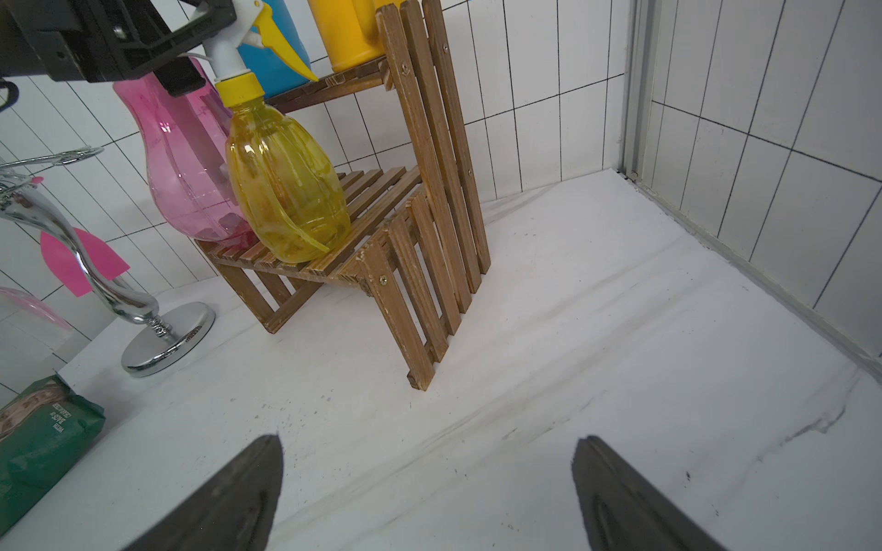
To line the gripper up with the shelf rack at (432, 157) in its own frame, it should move 0.001 meters to the right and 0.050 meters up.
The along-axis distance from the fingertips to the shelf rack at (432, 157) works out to 0.254 meters.
